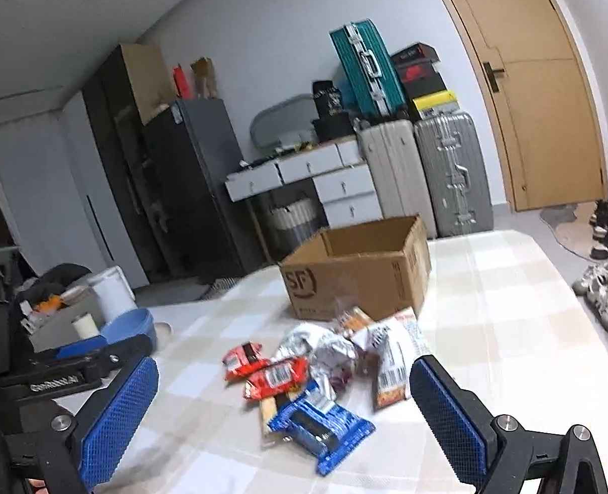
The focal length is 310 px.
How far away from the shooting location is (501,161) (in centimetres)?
202.1

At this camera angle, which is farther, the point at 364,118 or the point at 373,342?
the point at 364,118

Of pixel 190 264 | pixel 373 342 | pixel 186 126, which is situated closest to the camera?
pixel 373 342

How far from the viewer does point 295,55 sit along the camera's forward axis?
221.5 cm

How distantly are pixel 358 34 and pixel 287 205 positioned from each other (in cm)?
143.4

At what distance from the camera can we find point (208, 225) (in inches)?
94.00

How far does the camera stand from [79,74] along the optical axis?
92.82 inches

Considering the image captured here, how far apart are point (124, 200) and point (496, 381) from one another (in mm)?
3336

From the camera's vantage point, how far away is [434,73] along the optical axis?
172.5 centimetres

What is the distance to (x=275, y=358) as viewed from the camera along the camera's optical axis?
387 mm

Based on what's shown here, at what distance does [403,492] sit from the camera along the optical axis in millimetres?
182

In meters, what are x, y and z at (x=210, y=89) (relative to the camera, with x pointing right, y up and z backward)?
(-0.818, 1.454, -2.451)

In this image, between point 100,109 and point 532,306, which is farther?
point 100,109

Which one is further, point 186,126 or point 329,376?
point 186,126

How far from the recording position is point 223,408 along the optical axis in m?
0.35

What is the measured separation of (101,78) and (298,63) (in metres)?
2.07

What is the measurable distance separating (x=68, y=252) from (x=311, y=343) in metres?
3.71

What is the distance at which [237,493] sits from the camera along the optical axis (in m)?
0.22

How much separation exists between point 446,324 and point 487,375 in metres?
0.12

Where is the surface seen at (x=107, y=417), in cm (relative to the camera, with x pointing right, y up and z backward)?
(-5.4, -4.6, -6.2)

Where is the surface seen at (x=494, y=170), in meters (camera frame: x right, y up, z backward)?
(1.511, 0.629, -2.057)

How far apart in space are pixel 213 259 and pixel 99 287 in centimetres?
153.5

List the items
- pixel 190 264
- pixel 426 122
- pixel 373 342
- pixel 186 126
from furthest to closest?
pixel 190 264 → pixel 186 126 → pixel 426 122 → pixel 373 342
